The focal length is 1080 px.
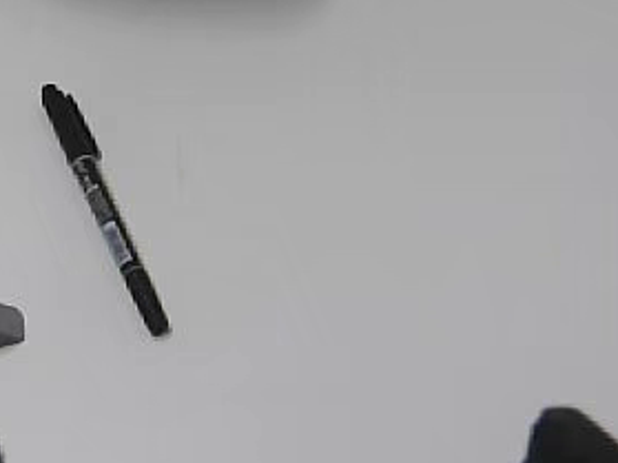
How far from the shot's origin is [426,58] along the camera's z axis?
50.0 cm

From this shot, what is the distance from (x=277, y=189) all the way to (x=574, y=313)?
0.422ft

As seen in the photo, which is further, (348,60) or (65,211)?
(348,60)

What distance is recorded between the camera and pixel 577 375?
0.394 m

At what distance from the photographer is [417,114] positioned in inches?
18.79

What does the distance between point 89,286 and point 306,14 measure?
181 millimetres

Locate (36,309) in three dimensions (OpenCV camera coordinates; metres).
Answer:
(-0.104, 0.029, 0.410)

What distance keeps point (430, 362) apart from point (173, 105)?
0.169 m

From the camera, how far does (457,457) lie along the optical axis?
0.373 m

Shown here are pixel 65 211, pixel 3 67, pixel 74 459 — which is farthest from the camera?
pixel 3 67

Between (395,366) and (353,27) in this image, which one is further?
(353,27)

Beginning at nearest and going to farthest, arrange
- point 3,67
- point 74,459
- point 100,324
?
point 74,459
point 100,324
point 3,67

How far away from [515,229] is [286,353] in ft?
0.357

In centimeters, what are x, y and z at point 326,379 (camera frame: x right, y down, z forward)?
(0.6, 5.4, 39.2)

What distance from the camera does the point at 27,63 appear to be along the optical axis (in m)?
0.495

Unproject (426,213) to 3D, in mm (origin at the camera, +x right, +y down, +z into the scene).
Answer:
(48, -7, 442)

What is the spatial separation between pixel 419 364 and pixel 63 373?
0.130m

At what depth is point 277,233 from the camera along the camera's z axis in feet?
1.425

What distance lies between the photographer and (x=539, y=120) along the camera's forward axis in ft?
1.562

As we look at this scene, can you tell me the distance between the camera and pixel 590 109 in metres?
0.480

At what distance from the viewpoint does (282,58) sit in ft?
1.637

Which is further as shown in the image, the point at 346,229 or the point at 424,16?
the point at 424,16
